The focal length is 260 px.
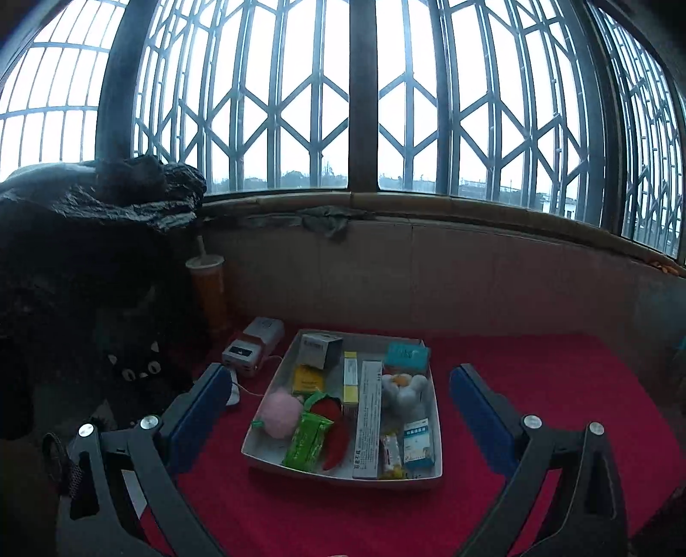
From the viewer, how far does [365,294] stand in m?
0.600

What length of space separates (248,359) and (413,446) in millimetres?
314

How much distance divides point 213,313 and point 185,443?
0.542 m

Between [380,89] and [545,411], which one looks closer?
[545,411]

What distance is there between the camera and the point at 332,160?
699 mm

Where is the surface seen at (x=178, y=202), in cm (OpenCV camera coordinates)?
(-30.3, -16.2, 40.6)

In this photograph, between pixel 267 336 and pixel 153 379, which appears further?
pixel 267 336

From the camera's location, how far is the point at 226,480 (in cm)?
26.5

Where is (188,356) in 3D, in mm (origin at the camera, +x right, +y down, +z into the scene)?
(-316, 140, 470)

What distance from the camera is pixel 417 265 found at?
55.9 centimetres

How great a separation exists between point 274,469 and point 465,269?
0.536m

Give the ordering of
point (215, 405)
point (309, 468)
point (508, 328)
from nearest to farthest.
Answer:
point (215, 405), point (309, 468), point (508, 328)

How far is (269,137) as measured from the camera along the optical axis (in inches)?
26.79

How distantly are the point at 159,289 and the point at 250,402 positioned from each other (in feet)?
0.918

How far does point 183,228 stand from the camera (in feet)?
1.335

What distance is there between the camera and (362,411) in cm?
32.2

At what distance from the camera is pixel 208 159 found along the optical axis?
726 millimetres
